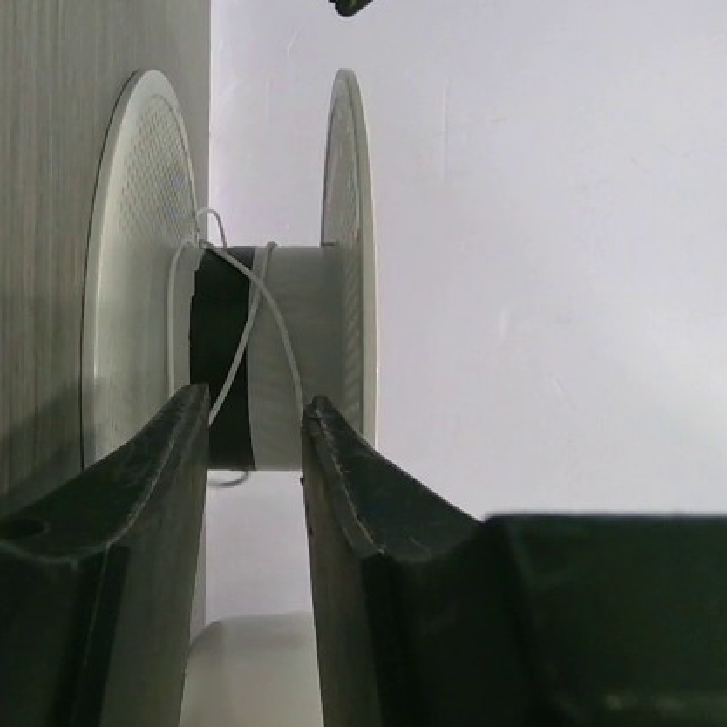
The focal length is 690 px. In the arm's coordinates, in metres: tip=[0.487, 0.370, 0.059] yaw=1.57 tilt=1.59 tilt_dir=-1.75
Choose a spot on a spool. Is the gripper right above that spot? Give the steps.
Spool: pixel (129, 286)
Going straight down, the gripper lands at: (69, 402)
Gap right in the image: about -0.048 m, after correcting for the viewing angle (in raw pixels, the point is right of the landing spot)
Gap up in the image: about 0.029 m
Image right, in the arm's axes = (cos(yaw), sin(yaw)) = (cos(1.57), sin(1.57)) = (0.001, 1.000)
Image up, in the arm's axes = (-sin(yaw), cos(yaw)) = (-1.000, 0.001)
Move = gap right * image right + gap up * image up = -0.048 * (0.001, 1.000) + 0.029 * (-1.000, 0.001) = (-0.029, -0.048) m
New position = tip + move = (0.487, 0.370) + (-0.029, -0.048) = (0.458, 0.322) m
Distance to move = sqrt((-0.029)^2 + (-0.048)^2) = 0.056 m
Lined up (within 0.02 m)? 0.056 >= 0.02, so no
